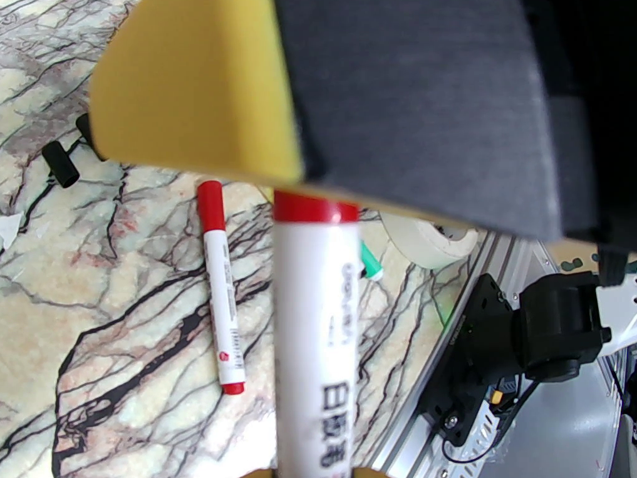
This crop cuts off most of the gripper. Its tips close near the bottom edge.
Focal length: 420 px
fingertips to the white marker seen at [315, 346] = 4.1 cm
